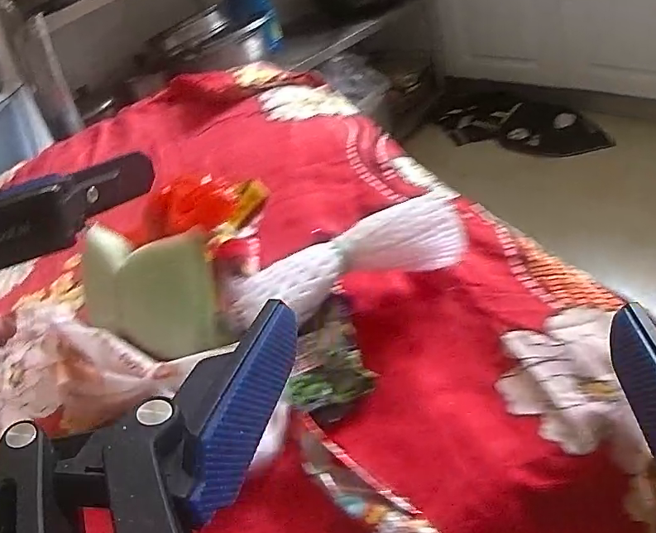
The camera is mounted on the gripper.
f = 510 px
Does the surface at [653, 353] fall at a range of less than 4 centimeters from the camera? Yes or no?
No.
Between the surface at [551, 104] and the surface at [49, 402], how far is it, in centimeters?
159.6 centimeters or so.
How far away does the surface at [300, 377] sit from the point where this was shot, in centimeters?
About 28.6 centimeters from the camera.
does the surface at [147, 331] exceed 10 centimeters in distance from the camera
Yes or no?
Yes.
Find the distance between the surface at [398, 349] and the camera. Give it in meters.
The camera is 0.290 meters from the surface at [398, 349].
